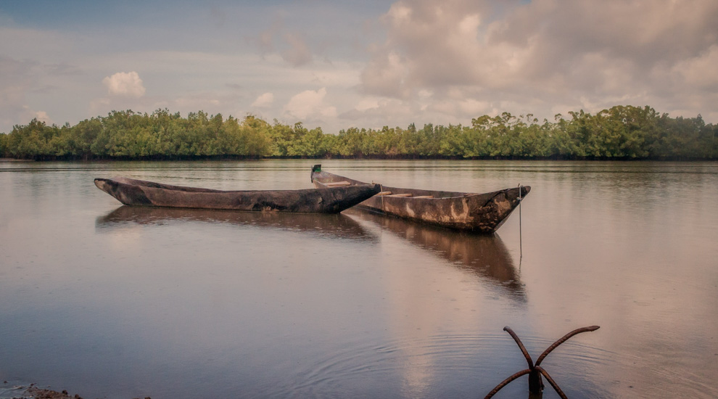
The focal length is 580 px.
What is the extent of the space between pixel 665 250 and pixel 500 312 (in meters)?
4.62

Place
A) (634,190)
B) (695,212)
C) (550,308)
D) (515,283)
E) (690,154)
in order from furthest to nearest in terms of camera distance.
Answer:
(690,154) → (634,190) → (695,212) → (515,283) → (550,308)

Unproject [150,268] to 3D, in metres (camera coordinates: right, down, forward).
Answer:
(-2.63, 0.87, 7.35)

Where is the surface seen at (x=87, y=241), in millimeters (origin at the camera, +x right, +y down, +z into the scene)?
(-4515, 693, 9695)

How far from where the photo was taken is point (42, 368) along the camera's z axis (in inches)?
158

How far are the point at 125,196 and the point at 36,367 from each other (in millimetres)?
11851

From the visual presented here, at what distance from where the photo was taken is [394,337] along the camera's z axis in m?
4.65

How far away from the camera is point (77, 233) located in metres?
10.6

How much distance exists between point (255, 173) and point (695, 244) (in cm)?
3493

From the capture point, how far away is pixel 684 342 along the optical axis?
4543 mm

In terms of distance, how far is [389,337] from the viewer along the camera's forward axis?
4645 mm

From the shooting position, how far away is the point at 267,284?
650 centimetres

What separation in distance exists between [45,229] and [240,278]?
623cm

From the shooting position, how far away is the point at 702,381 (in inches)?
151

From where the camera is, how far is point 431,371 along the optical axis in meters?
4.01

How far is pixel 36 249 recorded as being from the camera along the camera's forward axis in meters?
8.82

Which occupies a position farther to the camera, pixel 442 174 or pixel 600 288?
pixel 442 174

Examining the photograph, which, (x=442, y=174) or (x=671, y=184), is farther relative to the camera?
(x=442, y=174)

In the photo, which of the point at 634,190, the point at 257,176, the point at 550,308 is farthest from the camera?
the point at 257,176

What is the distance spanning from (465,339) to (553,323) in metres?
0.96

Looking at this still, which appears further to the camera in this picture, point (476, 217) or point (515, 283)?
point (476, 217)

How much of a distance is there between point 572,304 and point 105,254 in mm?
6384

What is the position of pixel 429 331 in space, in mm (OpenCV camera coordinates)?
(582, 1083, 4797)
